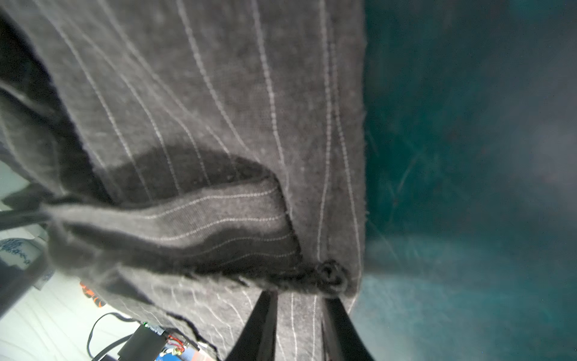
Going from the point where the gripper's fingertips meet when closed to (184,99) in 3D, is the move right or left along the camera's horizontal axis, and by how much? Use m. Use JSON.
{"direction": "left", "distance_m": 0.030}

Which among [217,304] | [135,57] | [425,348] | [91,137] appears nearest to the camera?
[135,57]

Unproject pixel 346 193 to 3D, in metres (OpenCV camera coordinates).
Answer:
(0.019, 0.006, 0.070)

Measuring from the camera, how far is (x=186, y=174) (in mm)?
79

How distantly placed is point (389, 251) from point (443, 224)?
0.86 inches

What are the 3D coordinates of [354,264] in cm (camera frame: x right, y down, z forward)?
(2.6, 3.6, 8.6)

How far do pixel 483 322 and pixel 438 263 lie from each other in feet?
0.113

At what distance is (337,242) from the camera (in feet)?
0.272

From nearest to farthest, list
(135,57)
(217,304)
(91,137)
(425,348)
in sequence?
(135,57) < (91,137) < (425,348) < (217,304)

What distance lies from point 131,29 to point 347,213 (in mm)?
81

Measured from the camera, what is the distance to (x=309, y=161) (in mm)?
65

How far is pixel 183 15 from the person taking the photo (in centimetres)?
4.7

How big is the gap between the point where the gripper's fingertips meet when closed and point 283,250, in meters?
0.020

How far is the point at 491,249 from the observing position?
0.062 meters

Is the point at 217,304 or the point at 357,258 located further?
the point at 217,304

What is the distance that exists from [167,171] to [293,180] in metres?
0.051

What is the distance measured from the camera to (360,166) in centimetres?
6.4

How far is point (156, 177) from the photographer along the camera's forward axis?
8.3cm

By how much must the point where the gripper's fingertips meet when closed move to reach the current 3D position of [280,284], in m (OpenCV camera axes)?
(-0.004, -0.003, 0.000)

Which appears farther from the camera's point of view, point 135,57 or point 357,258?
point 357,258

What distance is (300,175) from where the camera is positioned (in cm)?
6.8

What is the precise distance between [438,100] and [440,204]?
29 mm

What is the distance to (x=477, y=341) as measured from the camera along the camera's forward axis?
0.284ft

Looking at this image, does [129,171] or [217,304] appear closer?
[129,171]

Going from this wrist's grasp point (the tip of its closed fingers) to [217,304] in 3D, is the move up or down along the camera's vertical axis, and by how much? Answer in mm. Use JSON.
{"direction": "down", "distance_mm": 26}

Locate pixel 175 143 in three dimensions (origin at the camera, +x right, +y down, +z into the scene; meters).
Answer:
(-0.041, -0.010, 0.072)

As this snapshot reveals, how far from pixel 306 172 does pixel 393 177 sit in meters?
0.026
